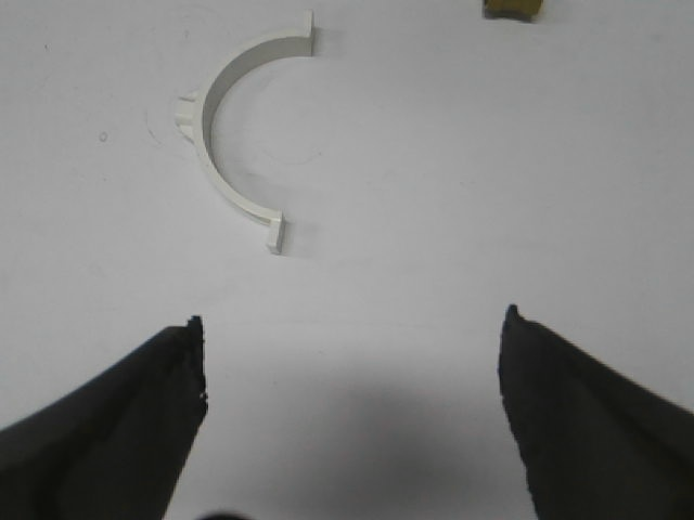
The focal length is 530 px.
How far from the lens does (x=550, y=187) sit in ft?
1.070

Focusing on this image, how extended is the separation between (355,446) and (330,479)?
0.021 meters

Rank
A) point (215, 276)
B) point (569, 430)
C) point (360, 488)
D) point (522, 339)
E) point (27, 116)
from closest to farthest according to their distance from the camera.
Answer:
point (569, 430)
point (522, 339)
point (360, 488)
point (215, 276)
point (27, 116)

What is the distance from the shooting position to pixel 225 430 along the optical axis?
0.289 meters

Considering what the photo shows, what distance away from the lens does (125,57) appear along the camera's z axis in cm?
34.6

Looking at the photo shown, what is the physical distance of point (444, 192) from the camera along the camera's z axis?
12.80 inches

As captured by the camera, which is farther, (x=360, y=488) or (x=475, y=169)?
(x=475, y=169)

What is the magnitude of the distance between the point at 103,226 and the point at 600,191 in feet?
0.981

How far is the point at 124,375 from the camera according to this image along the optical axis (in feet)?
0.292

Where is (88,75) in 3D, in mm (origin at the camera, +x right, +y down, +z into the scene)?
(-165, -102, 342)

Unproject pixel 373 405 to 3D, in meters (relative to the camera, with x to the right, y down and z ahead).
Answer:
(0.014, 0.094, 0.294)

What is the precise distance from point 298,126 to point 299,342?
135 millimetres

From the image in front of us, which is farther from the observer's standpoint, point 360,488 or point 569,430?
point 360,488

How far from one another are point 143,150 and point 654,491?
321mm

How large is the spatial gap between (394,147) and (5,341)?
0.250m

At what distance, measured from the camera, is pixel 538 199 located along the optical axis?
0.324 meters

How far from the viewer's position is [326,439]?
0.289m

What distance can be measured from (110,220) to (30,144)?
0.235 feet

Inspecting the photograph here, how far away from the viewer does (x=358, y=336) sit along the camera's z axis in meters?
0.303

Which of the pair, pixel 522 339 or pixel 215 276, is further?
pixel 215 276

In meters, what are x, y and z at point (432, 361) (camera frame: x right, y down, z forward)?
(0.047, 0.071, 0.300)

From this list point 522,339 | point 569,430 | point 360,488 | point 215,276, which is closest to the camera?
point 569,430

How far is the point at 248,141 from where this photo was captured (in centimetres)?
33.3
